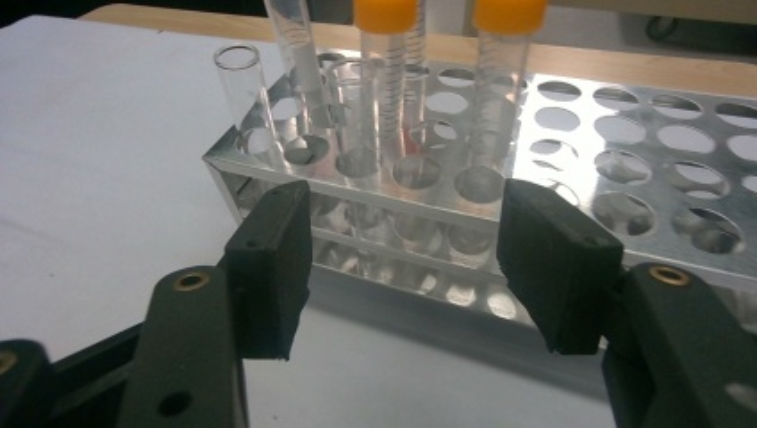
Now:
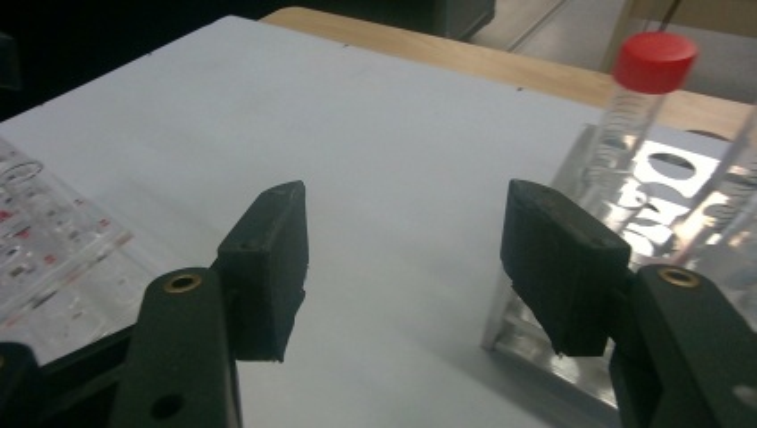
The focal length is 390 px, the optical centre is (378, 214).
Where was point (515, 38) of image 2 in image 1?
hidden
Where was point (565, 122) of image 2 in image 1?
hidden
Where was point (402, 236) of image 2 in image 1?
[194, 184]
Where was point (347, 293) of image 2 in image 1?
[132, 242]
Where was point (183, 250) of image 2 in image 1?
out of view
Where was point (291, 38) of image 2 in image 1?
[102, 30]
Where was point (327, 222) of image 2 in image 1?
[120, 186]
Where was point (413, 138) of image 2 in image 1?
[216, 102]
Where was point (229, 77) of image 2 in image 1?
[26, 72]
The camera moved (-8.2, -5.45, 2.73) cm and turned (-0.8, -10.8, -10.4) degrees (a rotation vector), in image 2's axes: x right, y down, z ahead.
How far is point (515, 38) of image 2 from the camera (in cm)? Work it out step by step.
In image 1: hidden, so can't triangulate
Estimated depth ≈ 192.9 cm
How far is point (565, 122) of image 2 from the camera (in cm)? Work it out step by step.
In image 1: hidden, so can't triangulate
Estimated depth ≈ 31.4 cm
